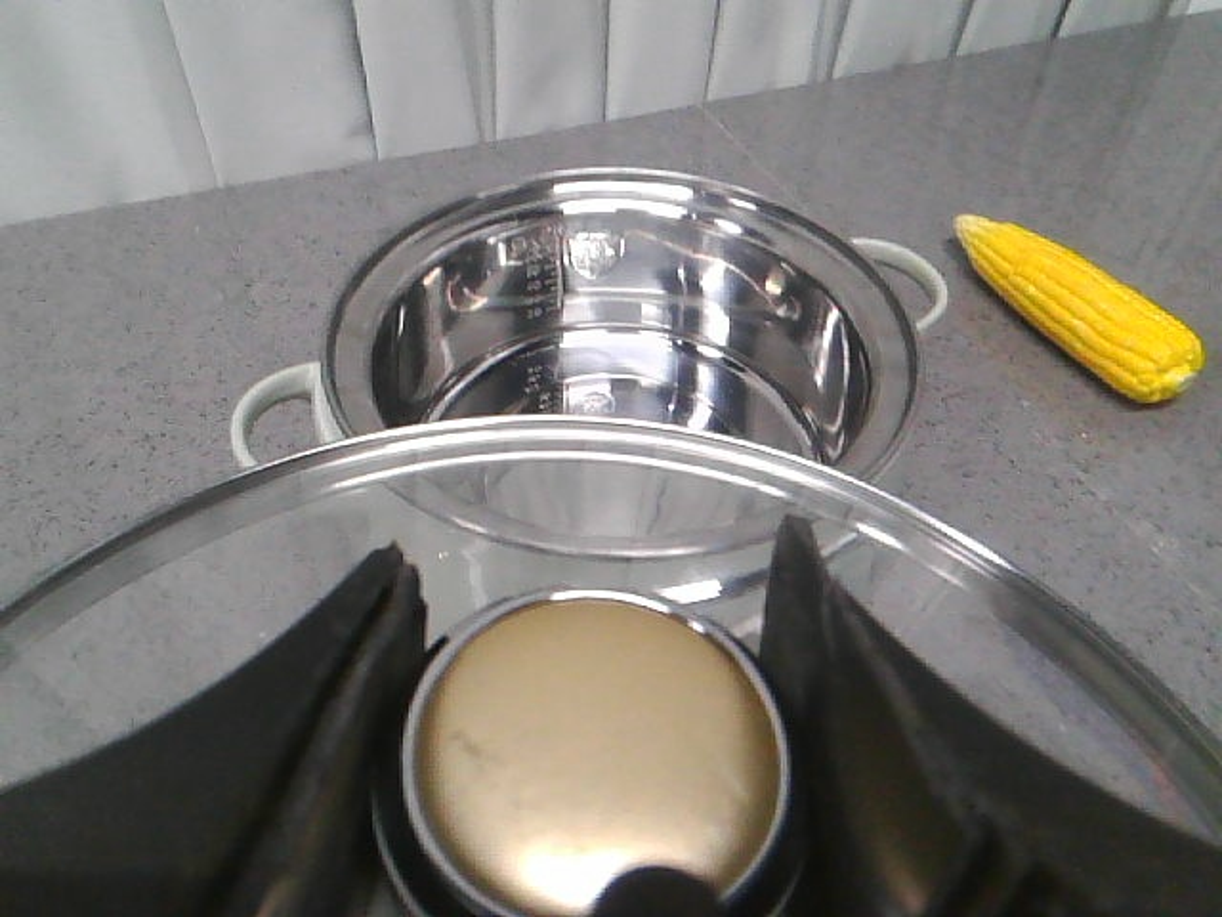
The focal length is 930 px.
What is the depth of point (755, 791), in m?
0.091
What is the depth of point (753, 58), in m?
0.802
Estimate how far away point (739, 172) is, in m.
0.727
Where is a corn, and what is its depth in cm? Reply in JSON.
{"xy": [1135, 344], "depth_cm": 52.7}
